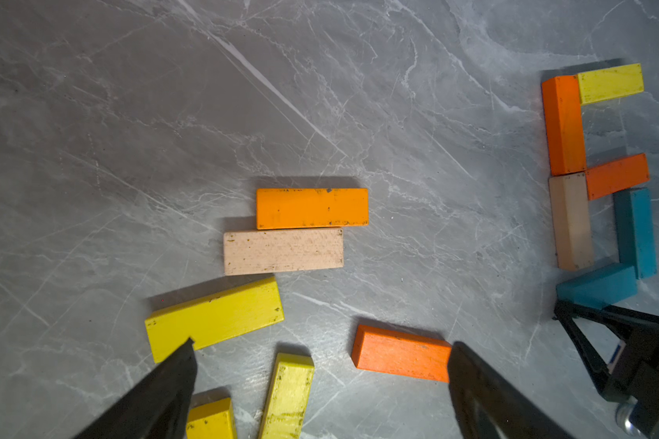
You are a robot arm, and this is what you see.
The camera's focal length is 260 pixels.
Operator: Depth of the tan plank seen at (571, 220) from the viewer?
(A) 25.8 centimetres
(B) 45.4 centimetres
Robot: (A) 25.8 centimetres
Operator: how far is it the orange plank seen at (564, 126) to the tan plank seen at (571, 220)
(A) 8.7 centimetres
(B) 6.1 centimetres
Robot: (A) 8.7 centimetres
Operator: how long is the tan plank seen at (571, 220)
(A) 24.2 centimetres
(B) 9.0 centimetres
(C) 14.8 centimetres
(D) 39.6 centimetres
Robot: (B) 9.0 centimetres
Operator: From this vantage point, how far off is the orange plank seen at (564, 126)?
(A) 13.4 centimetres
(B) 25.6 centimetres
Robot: (B) 25.6 centimetres
